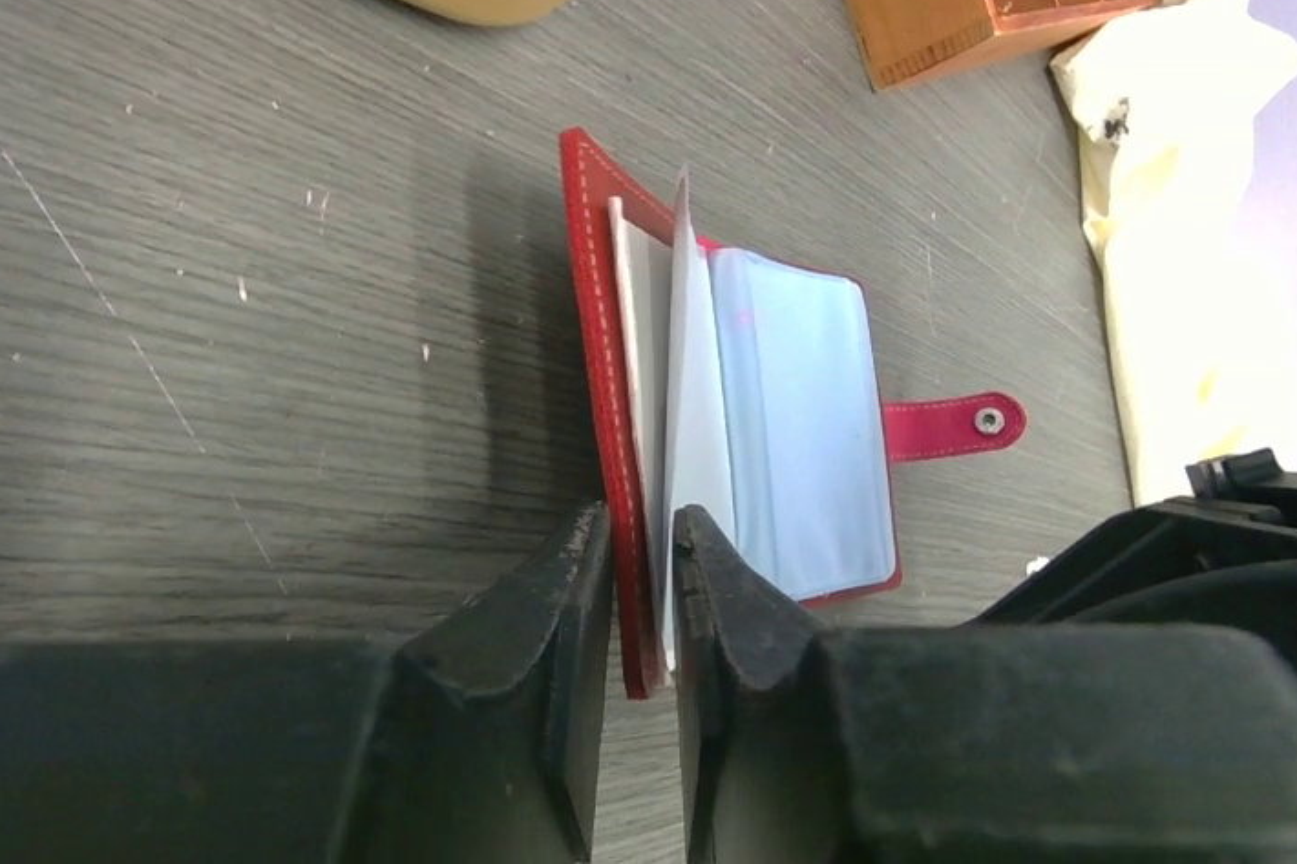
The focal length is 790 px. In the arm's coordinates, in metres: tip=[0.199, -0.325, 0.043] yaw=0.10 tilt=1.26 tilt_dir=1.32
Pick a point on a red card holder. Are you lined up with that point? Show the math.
Red card holder: pixel (950, 426)
Spot straight below the gripper: (638, 525)
Offset right in the picture ≈ 0.154 m
Offset up in the picture ≈ 0.047 m
Picture right, in the arm's axes = (cos(yaw), sin(yaw)) = (cos(0.10), sin(0.10)) = (0.995, 0.100)
Picture up, in the arm's axes = (-sin(yaw), cos(yaw)) = (-0.100, 0.995)
Move = offset right * picture right + offset up * picture up = 0.154 * (0.995, 0.100) + 0.047 * (-0.100, 0.995) = (0.149, 0.062) m
Goal = tip + move = (0.199, -0.325) + (0.149, 0.062) = (0.348, -0.263) m
Distance to move = sqrt(0.149^2 + 0.062^2) = 0.161 m
Lined up (within 0.02 m)? 0.161 >= 0.02, so no
